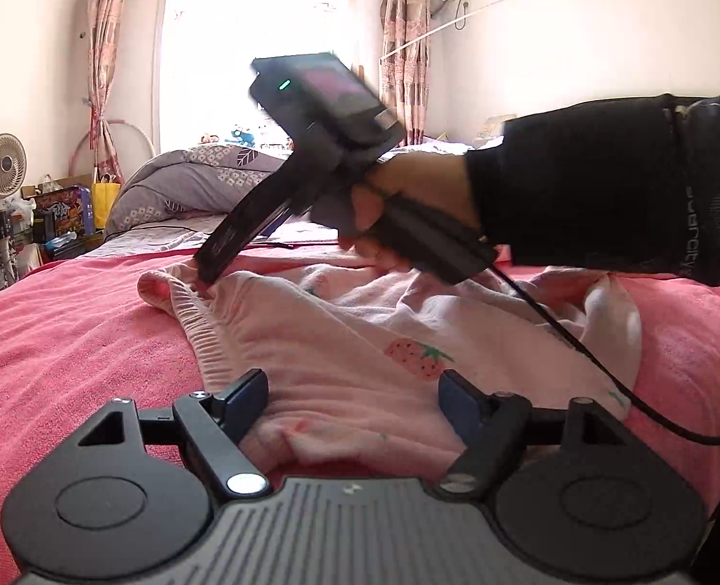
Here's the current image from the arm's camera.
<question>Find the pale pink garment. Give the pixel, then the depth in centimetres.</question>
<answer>344,346, 16.4 cm</answer>
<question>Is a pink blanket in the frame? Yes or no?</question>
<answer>Yes.</answer>
